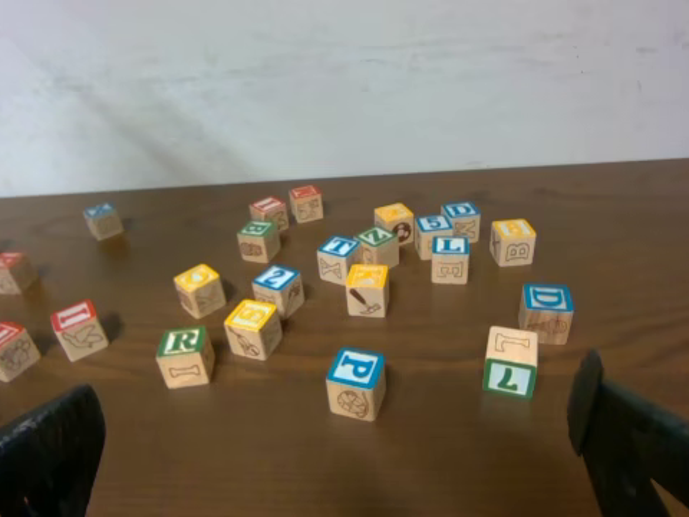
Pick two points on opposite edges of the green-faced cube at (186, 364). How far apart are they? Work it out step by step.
Actual size ≈ 3.9 cm
Edges: (181, 329), (189, 385)
Apparent size = sqrt((189 - 181)^2 + (385 - 329)^2) = 57 px
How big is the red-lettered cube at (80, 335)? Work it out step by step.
Actual size ≈ 3.9 cm
Edges: (69, 308), (89, 354)
Apparent size = sqrt((89 - 69)^2 + (354 - 308)^2) = 50 px
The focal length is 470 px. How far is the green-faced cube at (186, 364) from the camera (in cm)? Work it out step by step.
Distance = focal length * actual size / apparent size = 470 * 3.9 / 57 = 32.2 cm
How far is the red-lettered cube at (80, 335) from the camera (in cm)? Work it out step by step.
Distance = focal length * actual size / apparent size = 470 * 3.9 / 50 = 36.7 cm
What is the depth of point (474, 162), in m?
0.60
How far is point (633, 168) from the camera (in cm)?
56.5
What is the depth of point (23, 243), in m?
0.54
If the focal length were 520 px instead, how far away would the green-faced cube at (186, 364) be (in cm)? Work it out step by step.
Distance = focal length * actual size / apparent size = 520 * 3.9 / 57 = 35.6 cm
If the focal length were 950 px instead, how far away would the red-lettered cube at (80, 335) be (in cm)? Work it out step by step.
Distance = focal length * actual size / apparent size = 950 * 3.9 / 50 = 74.1 cm
